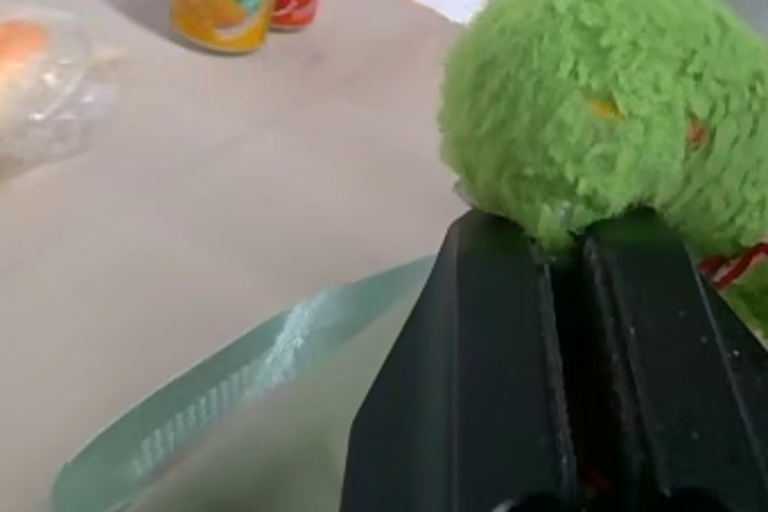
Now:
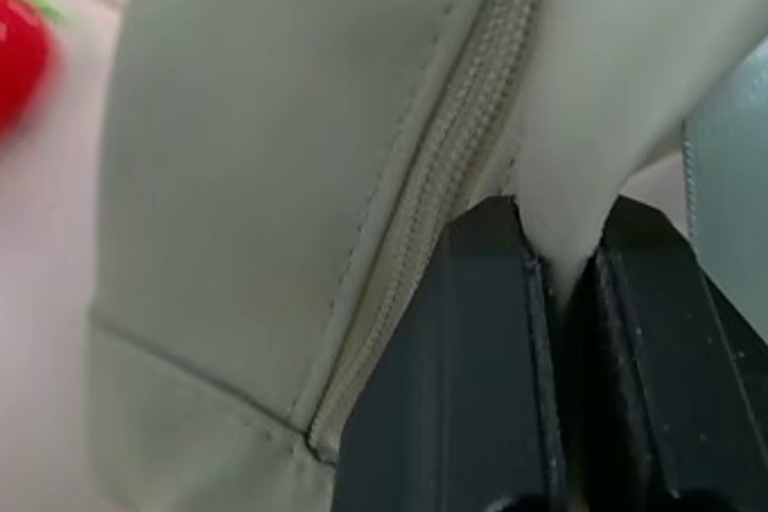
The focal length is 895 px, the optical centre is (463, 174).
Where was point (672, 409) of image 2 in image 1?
on the gripper
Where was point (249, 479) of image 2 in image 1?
out of view
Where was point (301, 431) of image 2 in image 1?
out of view
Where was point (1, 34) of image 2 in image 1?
out of view
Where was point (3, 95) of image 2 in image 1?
out of view
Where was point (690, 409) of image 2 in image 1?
on the gripper
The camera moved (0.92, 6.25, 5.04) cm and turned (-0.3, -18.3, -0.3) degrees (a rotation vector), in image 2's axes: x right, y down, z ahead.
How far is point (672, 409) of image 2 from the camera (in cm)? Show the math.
In image 1: it moves with the camera, so can't triangulate
Depth ≈ 6.3 cm
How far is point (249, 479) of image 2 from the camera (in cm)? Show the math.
In image 1: out of view, so can't triangulate
Depth ≈ 12.4 cm
